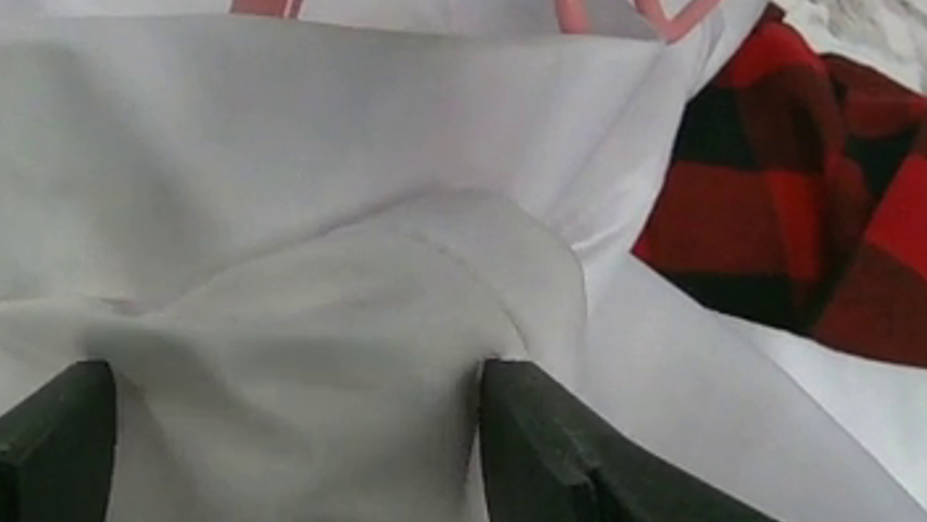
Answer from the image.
the red-and-black plaid shirt located at 894,196 left or right of hand ... right
end effector tip to the white shirt located at 291,141 distance ... 40 mm
